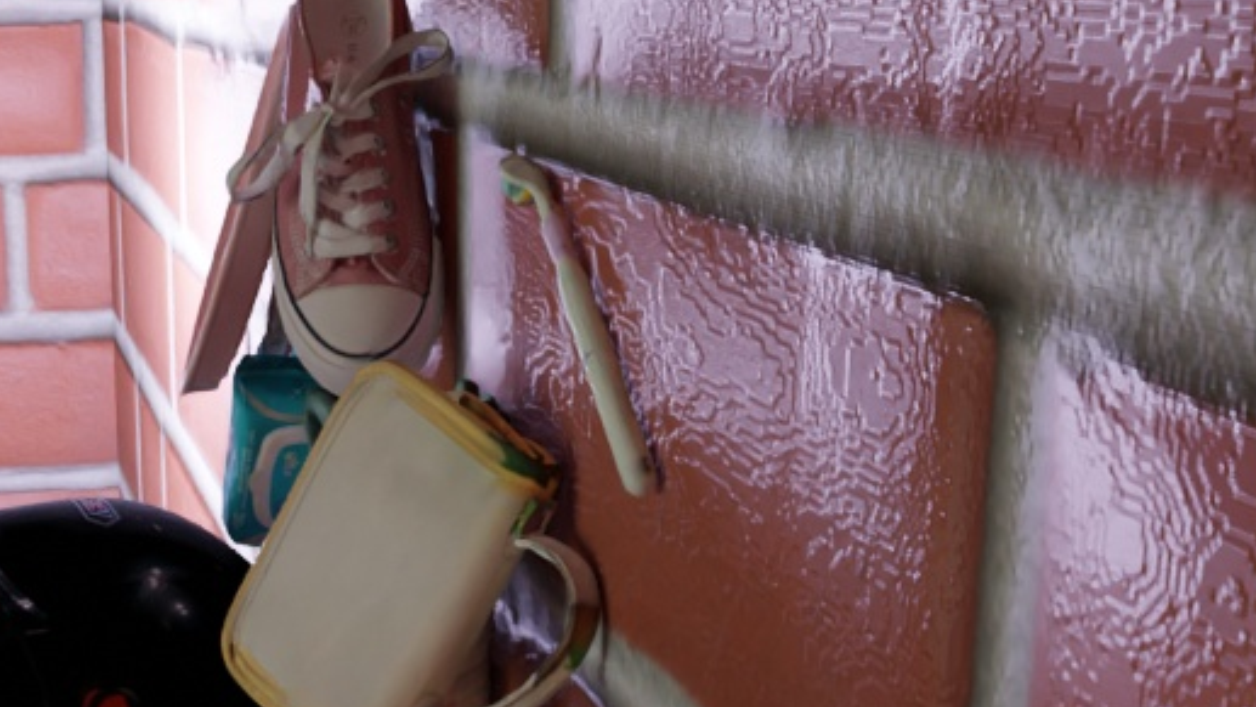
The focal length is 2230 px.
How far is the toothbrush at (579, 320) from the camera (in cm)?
87.5
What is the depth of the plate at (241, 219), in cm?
127.2
